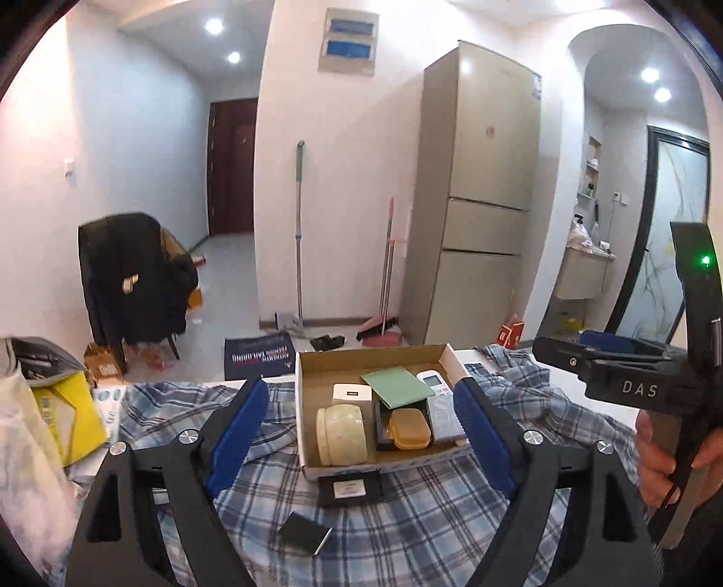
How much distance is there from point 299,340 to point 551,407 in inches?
61.42

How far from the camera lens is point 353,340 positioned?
5.757ft

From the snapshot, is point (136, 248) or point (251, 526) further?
point (136, 248)

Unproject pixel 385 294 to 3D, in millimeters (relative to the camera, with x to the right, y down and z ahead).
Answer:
(136, -59, 1588)

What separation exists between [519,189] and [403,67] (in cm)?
98.9

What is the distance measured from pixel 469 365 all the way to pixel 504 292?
117.2cm

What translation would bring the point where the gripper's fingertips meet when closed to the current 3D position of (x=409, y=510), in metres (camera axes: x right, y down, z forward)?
(0.051, 0.184, 0.102)

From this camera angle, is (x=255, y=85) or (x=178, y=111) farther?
(x=255, y=85)

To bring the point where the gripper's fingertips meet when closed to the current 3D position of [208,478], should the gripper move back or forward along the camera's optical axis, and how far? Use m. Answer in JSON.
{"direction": "back", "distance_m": 0.069}

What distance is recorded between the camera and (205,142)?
3093 mm

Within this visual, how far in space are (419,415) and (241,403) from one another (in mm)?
268

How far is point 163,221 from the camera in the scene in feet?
7.538

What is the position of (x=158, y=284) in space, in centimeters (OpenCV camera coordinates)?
(-94.5, -9.5, 104.2)

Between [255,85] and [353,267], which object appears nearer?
[353,267]

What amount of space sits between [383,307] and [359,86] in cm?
132.7

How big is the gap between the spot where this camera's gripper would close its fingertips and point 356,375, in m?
0.288

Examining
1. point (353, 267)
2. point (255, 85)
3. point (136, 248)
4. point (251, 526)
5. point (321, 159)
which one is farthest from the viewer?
point (255, 85)

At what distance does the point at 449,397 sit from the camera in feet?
1.103

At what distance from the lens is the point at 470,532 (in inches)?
7.96

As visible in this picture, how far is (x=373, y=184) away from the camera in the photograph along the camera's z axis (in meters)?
1.504

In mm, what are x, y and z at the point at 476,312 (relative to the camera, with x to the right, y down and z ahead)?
(647, 43, 1464)

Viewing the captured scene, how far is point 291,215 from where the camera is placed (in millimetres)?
1504

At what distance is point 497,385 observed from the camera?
1.294 feet

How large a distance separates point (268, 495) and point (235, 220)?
423.2cm

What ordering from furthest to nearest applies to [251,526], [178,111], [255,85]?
[255,85] → [178,111] → [251,526]

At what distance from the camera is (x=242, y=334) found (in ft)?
5.628

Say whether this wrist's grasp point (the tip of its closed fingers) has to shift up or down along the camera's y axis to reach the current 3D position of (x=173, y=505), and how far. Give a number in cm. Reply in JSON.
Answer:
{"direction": "down", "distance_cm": 1.8}
